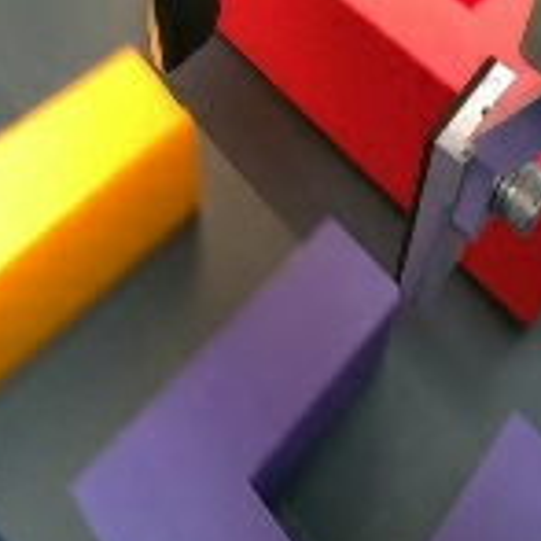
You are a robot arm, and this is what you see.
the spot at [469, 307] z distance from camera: 20.9 centimetres
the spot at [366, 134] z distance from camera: 22.0 centimetres
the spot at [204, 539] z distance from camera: 14.2 centimetres
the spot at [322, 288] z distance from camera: 17.5 centimetres
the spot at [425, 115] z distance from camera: 19.4 centimetres
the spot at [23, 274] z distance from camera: 17.4 centimetres
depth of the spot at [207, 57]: 26.5 centimetres
